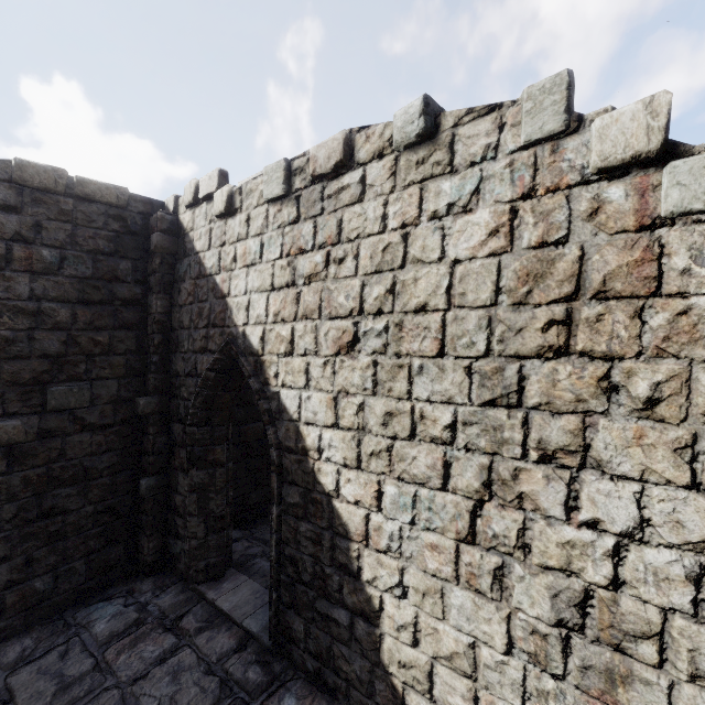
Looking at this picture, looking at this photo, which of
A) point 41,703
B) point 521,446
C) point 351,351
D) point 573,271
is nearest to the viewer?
point 573,271

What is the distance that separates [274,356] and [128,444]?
370cm

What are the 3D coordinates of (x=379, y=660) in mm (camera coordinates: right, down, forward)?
(289, 3301, 3779)

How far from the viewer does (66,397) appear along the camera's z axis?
18.1 ft

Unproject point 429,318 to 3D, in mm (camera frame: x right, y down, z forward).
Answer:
(718, -315, 3305)

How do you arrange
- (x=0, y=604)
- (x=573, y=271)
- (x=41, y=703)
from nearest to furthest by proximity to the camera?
(x=573, y=271) → (x=41, y=703) → (x=0, y=604)

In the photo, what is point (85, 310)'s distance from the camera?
5.70 metres

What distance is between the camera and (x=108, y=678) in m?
4.45

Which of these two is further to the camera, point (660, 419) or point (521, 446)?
point (521, 446)

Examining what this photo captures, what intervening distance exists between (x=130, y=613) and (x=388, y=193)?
280 inches

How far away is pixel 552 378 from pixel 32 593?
25.1ft

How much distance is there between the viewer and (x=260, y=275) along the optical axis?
16.0 ft

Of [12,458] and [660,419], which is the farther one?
[12,458]

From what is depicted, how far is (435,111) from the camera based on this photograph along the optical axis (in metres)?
3.38

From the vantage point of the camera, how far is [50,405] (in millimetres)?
5352

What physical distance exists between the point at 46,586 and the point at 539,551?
7.02m

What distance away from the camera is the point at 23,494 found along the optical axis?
521cm

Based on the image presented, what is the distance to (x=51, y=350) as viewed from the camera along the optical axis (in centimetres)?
538

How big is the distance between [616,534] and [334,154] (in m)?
4.34

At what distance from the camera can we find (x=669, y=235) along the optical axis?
229cm

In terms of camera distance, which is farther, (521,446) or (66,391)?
(66,391)

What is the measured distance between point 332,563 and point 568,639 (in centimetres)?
244

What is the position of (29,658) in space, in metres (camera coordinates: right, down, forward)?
(-4.34, 4.10, 4.73)
